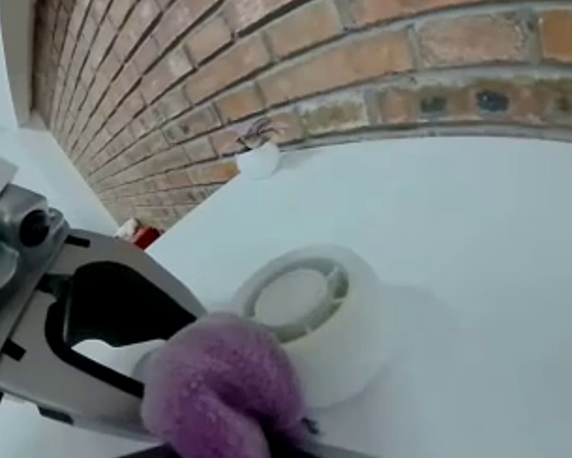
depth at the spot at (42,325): 0.090 metres
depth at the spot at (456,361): 0.108 metres
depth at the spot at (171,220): 1.042 metres
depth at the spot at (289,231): 0.257 metres
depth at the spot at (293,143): 0.464 metres
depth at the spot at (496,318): 0.118 metres
